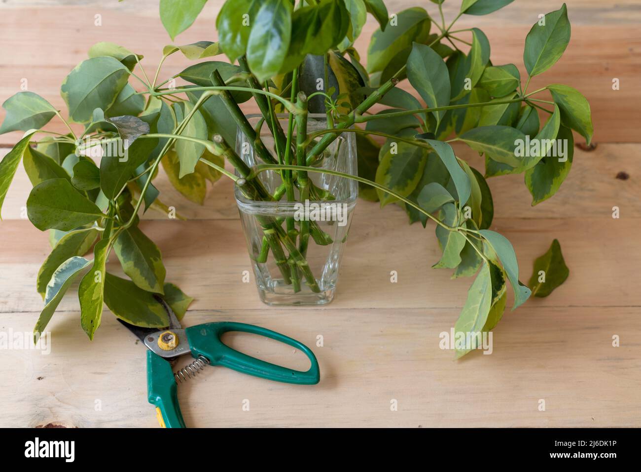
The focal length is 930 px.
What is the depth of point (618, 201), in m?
1.031
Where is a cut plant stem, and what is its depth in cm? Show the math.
Pixel: (301, 162)
Endpoints: (300, 92), (303, 256)
Span in pixels = sqrt((303 - 300)^2 + (256 - 92)^2) = 164 px
Actual span: about 13.3 cm
Depth = focal length * actual span / span in pixels = 930 * 13.3 / 164 = 75.4 cm
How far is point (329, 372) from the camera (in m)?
0.865
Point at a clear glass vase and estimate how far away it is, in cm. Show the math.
Pixel: (299, 222)
Endpoints: (292, 304), (309, 114)
Span in pixels = sqrt((309 - 292)^2 + (304 - 114)^2) = 191 px
Actual span: about 17.8 cm
Depth = focal length * actual span / span in pixels = 930 * 17.8 / 191 = 86.7 cm
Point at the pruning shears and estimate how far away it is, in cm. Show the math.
Pixel: (204, 356)
Endpoints: (147, 363), (314, 356)
Span in pixels = sqrt((314 - 147)^2 + (363 - 356)^2) = 167 px
Actual span: about 15.3 cm
Depth = focal length * actual span / span in pixels = 930 * 15.3 / 167 = 85.2 cm
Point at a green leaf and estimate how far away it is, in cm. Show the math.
Pixel: (93, 290)
Endpoints: (89, 339), (101, 240)
Span in pixels = sqrt((101 - 89)^2 + (339 - 240)^2) = 100 px
Actual span: about 8.4 cm
Depth = focal length * actual span / span in pixels = 930 * 8.4 / 100 = 78.1 cm
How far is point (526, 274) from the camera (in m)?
0.955
